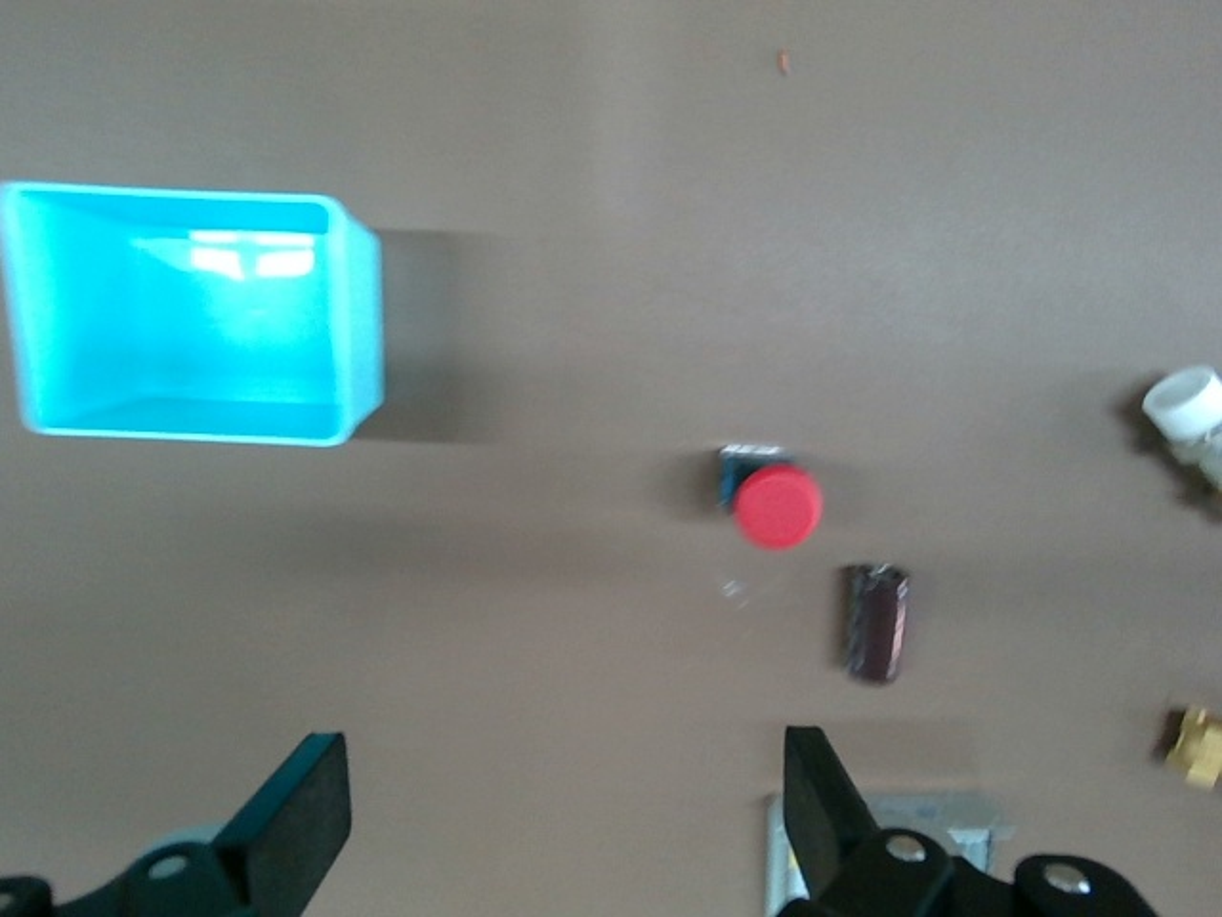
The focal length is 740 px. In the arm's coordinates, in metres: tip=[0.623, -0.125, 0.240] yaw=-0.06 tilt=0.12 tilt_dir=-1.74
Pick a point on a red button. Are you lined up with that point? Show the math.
Red button: at (778, 501)
Where the gripper would land: (604, 485)
Error right in the image ≈ 0.081 m
Error up in the image ≈ 0.009 m, ignoring height (the point only appears below the landing spot because of the viewpoint)
Image right, in the arm's axes = (cos(yaw), sin(yaw)) = (cos(-0.06), sin(-0.06)) = (0.998, -0.060)
Image up, in the arm's axes = (-sin(yaw), cos(yaw)) = (0.060, 0.998)
Move = error right × image right + error up × image up = 0.081 × (0.998, -0.060) + 0.009 × (0.060, 0.998) = (0.081, 0.004) m
Target = tip + move = (0.623, -0.125) + (0.081, 0.004) = (0.704, -0.121) m
Length of the move = √(0.081² + 0.004²) = 0.081 m
Lined up (within 0.02 m)? 0.081 ≥ 0.02, so no
